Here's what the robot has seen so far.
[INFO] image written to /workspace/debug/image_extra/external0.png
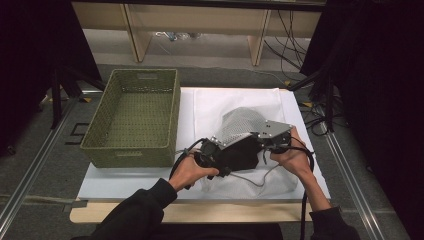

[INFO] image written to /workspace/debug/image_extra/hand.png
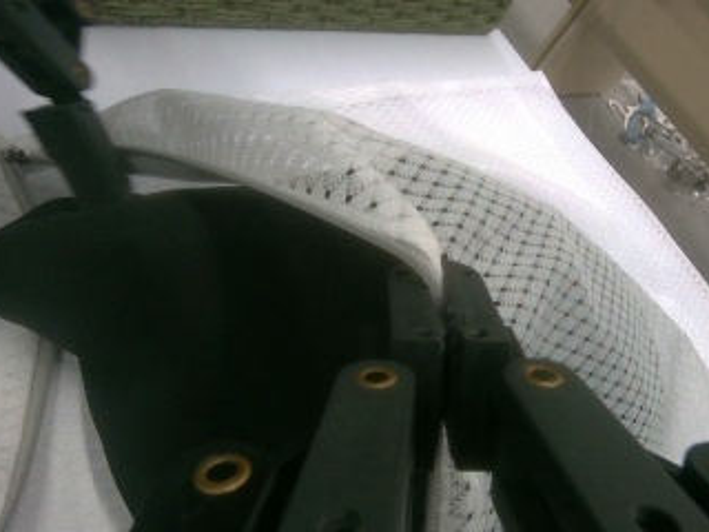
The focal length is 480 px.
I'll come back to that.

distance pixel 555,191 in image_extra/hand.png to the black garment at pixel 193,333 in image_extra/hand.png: 29.2 centimetres
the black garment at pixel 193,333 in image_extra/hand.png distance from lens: 16.7 centimetres
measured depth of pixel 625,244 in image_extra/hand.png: 35.8 centimetres
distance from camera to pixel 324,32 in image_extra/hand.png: 35.2 centimetres
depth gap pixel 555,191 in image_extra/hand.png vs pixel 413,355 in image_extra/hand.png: 27.9 centimetres
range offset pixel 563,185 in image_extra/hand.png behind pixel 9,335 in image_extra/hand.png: 18.5 centimetres
